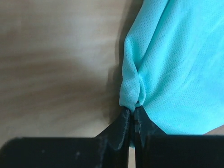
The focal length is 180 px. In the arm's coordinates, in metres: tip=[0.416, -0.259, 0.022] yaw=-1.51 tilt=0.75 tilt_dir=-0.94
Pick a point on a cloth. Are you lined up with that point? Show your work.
Cloth: at (205, 53)
Going straight down, the gripper lands at: (129, 103)
Gap right in the picture ≈ 0.076 m
Gap up in the picture ≈ 0.034 m
Picture right, in the arm's axes = (cos(yaw), sin(yaw)) = (cos(-1.51), sin(-1.51)) = (0.061, -0.998)
Picture up, in the arm's axes = (-sin(yaw), cos(yaw)) = (0.998, 0.061)
Move = gap right × picture right + gap up × picture up = 0.076 × (0.061, -0.998) + 0.034 × (0.998, 0.061) = (0.039, -0.074) m
Goal = tip + move = (0.416, -0.259) + (0.039, -0.074) = (0.455, -0.333) m
Distance to move = √(0.039² + (-0.074)²) = 0.084 m
Lined up (within 0.02 m)? 0.084 ≥ 0.02, so no
